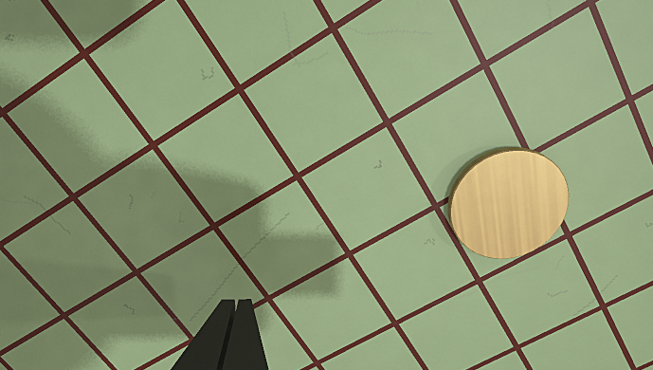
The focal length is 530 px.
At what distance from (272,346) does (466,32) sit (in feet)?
0.242

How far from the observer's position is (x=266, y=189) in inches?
3.97

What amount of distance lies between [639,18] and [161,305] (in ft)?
0.341

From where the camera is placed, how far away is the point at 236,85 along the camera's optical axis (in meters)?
0.094

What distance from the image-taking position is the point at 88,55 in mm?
91

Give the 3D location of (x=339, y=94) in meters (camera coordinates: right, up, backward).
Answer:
(0.002, 0.016, -0.095)

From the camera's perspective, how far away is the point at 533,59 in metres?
0.095

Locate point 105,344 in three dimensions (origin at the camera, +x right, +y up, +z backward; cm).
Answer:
(-4.8, -3.5, -11.1)

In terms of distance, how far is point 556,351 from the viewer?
4.59 inches

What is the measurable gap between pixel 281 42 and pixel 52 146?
0.047 meters

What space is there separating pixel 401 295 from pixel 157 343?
0.175ft

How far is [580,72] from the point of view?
9.6cm

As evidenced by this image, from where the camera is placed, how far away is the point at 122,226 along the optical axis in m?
0.102

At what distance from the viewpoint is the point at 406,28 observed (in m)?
0.092
